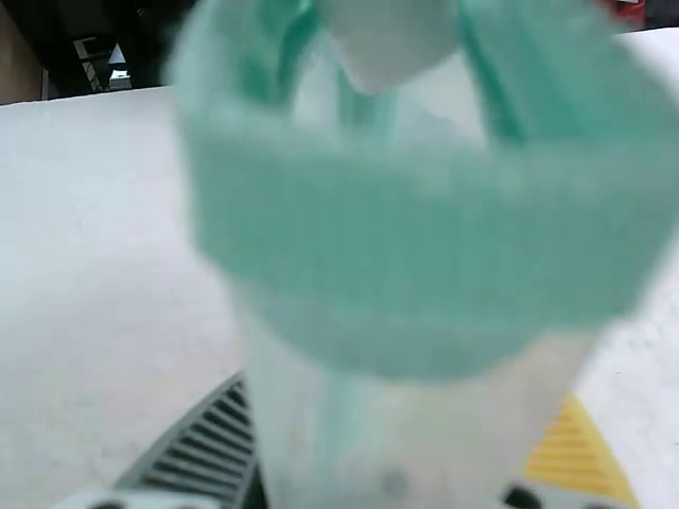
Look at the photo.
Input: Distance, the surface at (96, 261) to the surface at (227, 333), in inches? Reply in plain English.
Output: Measured point to point, the surface at (96, 261) and the surface at (227, 333) are 4.0 in apart.
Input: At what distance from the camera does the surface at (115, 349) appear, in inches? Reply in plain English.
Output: The surface at (115, 349) sits 10.2 in from the camera.
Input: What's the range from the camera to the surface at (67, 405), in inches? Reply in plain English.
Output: In camera coordinates, the surface at (67, 405) has a depth of 9.4 in.
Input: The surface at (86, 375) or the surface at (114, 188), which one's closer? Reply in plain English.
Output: Comparing how far the surface at (114, 188) and the surface at (86, 375) are from the camera, the nearer is the surface at (86, 375).
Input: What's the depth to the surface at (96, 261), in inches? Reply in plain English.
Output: The surface at (96, 261) sits 11.7 in from the camera.
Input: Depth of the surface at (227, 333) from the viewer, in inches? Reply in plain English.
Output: As far as I can tell, the surface at (227, 333) is 10.4 in from the camera.
